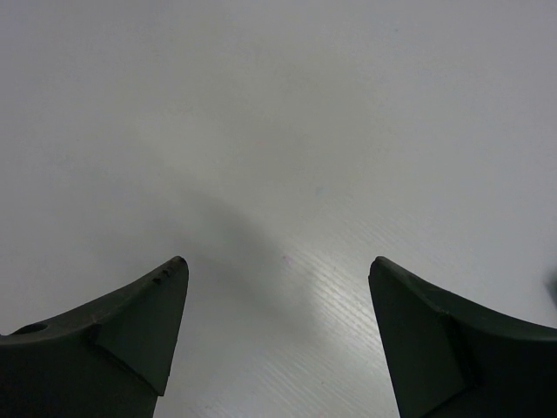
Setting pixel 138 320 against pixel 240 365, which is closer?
pixel 138 320

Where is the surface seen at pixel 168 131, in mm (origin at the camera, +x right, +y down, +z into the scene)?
(-106, -74, 316)

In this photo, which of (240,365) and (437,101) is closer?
(240,365)

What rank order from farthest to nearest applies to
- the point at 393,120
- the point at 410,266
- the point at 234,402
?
the point at 393,120 → the point at 410,266 → the point at 234,402

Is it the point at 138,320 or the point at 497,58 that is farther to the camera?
the point at 497,58

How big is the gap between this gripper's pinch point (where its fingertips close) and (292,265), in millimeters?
152

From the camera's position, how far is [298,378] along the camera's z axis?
283 millimetres

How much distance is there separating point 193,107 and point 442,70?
0.803 feet

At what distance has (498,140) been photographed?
32.2 cm

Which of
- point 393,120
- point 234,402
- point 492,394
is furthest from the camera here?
point 393,120

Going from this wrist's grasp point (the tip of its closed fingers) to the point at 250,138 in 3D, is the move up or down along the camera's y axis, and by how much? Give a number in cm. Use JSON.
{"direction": "up", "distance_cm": 9.0}

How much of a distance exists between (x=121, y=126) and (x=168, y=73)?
6.8 centimetres

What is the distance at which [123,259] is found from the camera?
0.970 feet

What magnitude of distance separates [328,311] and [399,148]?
0.532 ft

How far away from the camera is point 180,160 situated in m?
0.312

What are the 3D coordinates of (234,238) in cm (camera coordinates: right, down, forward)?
(-4.2, 2.4, 30.1)

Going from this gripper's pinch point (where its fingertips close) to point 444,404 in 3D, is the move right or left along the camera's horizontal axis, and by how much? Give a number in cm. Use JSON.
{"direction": "right", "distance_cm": 4.1}

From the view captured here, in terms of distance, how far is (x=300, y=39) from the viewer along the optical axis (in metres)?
0.335

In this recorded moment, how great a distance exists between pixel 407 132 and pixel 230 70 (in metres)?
0.180

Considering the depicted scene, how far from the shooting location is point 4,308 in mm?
287

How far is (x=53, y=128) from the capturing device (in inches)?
12.38

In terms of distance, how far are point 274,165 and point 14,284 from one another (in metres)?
0.247

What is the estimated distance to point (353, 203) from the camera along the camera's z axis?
0.309 meters

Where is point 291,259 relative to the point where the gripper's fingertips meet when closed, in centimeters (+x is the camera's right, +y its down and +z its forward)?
(1.0, 1.8, 15.1)

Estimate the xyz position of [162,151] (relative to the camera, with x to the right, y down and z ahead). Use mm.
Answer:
(-110, -55, 313)

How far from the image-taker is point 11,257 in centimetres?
29.4

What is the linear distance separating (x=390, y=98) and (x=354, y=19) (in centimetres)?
9.1
